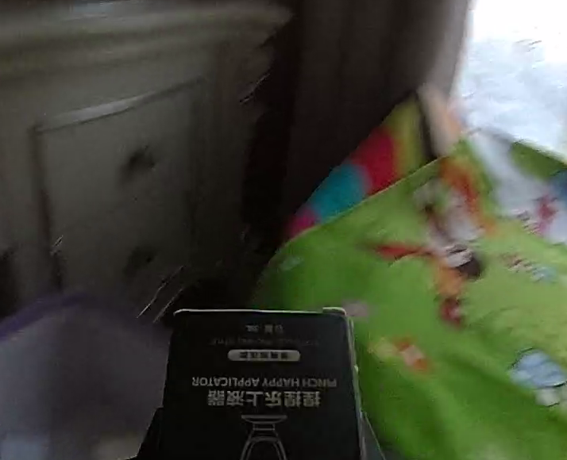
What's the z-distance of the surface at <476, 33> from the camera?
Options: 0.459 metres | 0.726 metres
0.726 metres
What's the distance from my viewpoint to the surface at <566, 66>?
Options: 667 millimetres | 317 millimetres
667 millimetres
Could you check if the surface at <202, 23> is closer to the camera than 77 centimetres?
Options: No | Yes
Yes
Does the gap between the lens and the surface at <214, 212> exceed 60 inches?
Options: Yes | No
No
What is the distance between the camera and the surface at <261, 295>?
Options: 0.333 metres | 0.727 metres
0.333 metres
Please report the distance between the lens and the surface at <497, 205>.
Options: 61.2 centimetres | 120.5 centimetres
61.2 centimetres
